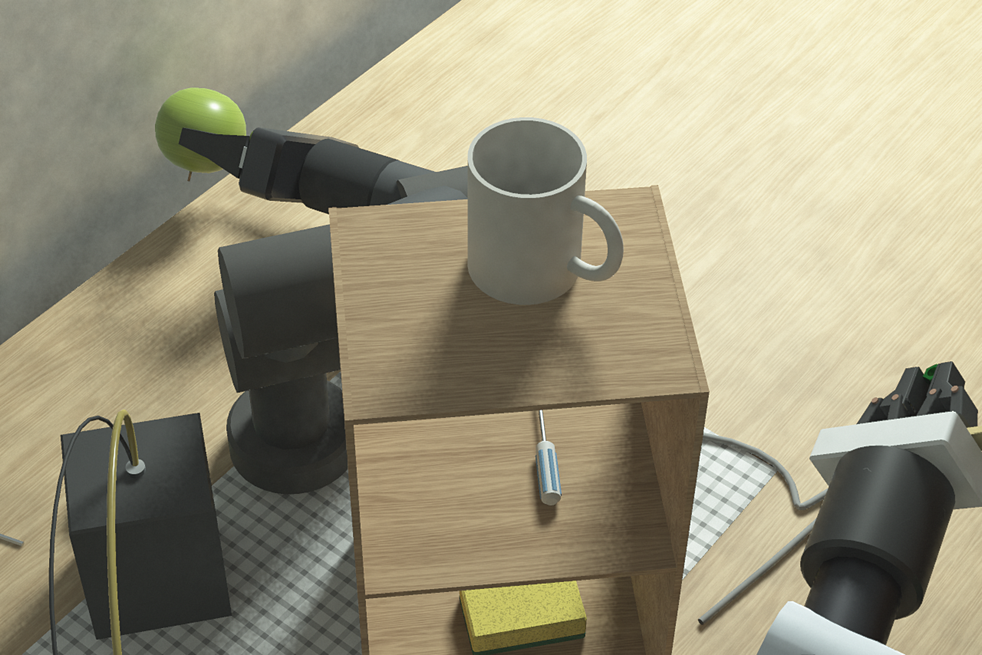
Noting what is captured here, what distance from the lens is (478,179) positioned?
3.821 feet

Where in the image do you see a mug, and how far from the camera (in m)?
(535, 227), 1.173 m

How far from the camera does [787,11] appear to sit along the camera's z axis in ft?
6.69

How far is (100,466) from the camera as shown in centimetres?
143.1

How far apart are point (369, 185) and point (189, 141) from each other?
0.18 m

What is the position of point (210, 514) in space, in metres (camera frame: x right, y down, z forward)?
(-0.208, 0.138, 1.408)

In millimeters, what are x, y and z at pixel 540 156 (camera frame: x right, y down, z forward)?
(32, -110, 1223)

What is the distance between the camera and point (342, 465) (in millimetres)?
1594

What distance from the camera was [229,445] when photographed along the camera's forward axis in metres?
1.60

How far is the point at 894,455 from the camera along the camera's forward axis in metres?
1.13

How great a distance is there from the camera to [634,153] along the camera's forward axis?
1.88 m

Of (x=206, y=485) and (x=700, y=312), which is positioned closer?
(x=206, y=485)

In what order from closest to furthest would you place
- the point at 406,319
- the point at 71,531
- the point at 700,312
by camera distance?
the point at 406,319
the point at 71,531
the point at 700,312

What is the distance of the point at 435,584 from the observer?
1301 mm

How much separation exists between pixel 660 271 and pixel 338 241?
214 mm

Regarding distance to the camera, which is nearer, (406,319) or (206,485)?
(406,319)

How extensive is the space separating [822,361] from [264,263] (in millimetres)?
578

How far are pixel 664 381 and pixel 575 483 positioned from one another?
7.96 inches
